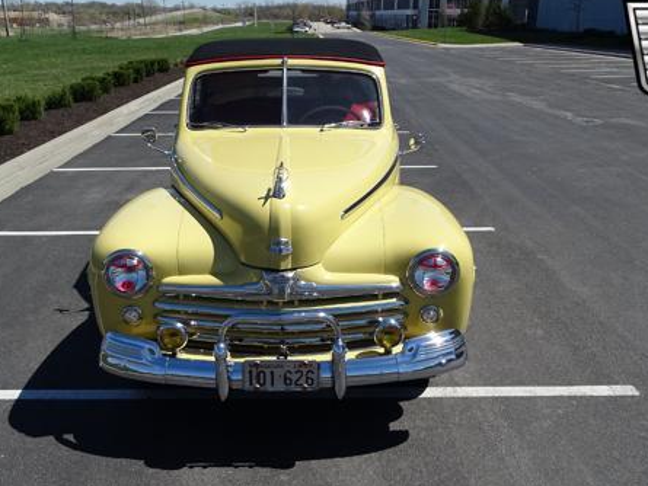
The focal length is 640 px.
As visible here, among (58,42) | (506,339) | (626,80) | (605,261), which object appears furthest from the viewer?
(58,42)

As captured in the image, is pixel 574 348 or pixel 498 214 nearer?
pixel 574 348

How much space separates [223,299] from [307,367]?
0.60 metres

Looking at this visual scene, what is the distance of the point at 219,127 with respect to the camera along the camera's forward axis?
4932 millimetres

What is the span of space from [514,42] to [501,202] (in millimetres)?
45933

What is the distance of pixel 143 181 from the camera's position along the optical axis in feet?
31.0

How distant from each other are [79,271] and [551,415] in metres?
4.38

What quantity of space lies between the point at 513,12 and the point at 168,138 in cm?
7473

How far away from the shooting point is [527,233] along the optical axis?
7297 millimetres

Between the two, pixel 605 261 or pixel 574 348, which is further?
pixel 605 261

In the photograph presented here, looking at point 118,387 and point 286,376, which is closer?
point 286,376

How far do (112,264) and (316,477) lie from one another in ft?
5.37

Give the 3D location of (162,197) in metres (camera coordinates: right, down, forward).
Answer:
(-1.09, -0.31, 4.27)

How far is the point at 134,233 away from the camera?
3692mm

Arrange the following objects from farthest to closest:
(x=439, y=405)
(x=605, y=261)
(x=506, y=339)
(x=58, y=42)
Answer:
(x=58, y=42)
(x=605, y=261)
(x=506, y=339)
(x=439, y=405)

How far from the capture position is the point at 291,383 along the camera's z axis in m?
3.39

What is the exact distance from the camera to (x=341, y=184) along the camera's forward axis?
3943 millimetres

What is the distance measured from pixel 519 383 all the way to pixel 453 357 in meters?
1.04

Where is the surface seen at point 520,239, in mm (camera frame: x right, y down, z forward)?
(2148, -40, 7107)

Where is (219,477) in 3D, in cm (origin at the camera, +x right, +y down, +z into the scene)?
(-57, 128, 346)

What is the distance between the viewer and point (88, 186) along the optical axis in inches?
361

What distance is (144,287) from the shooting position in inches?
138

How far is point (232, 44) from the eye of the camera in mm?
5413
